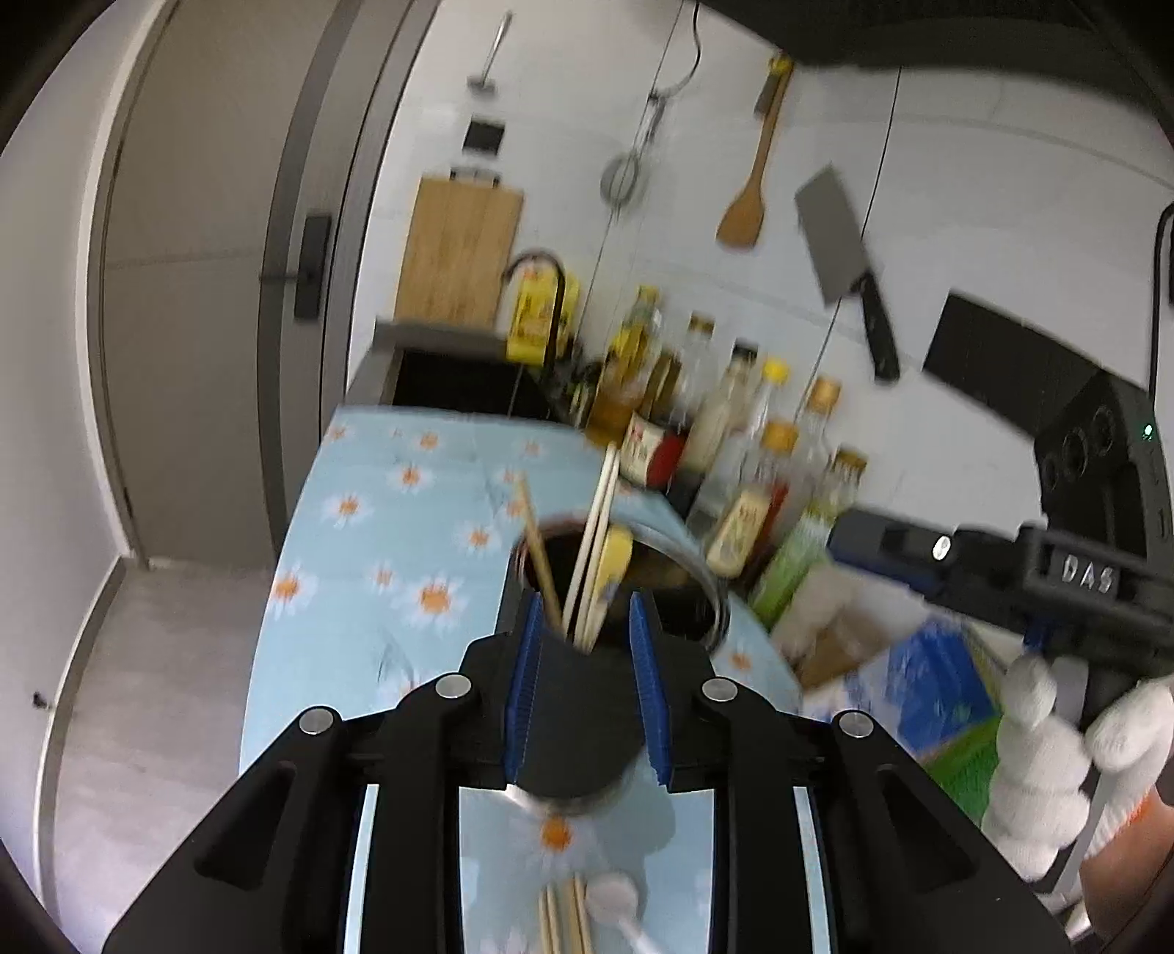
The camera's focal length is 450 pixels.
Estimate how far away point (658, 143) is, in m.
0.805
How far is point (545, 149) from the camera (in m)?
0.867
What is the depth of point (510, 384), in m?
1.101
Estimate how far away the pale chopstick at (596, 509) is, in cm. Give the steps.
Actual size ≈ 10.0 cm
Endpoints: (565, 623), (614, 444)
Apparent size = √((614 - 565)² + (623 - 444)²) = 186 px
Distance = focal length · actual size / apparent size = 450 · 10.0 / 186 = 24.2 cm
